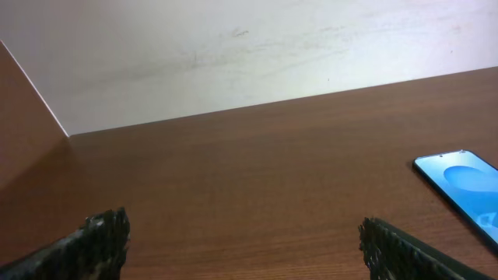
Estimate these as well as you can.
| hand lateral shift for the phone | right by 260 mm |
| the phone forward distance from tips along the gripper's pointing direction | 186 mm |
